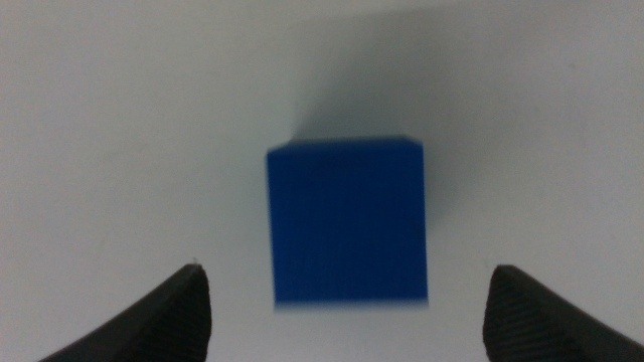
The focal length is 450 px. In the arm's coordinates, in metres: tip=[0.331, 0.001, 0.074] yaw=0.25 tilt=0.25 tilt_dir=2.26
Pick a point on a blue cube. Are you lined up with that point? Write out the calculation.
Blue cube: pixel (347, 187)
Going straight down, the gripper lands at: (351, 271)
Error right in the image ≈ -0.002 m
Error up in the image ≈ 0.026 m
Image right, in the arm's axes = (cos(yaw), sin(yaw)) = (cos(0.25), sin(0.25)) = (0.969, 0.247)
Image up, in the arm's axes = (-sin(yaw), cos(yaw)) = (-0.247, 0.969)
Move = error right × image right + error up × image up = -0.002 × (0.969, 0.247) + 0.026 × (-0.247, 0.969) = (-0.008, 0.025) m
New position = tip + move = (0.331, 0.001) + (-0.008, 0.025) = (0.323, 0.026) m
Length of the move = √((-0.008)² + 0.025²) = 0.026 m
Lined up (within 0.02 m)? 0.026 ≥ 0.02, so no
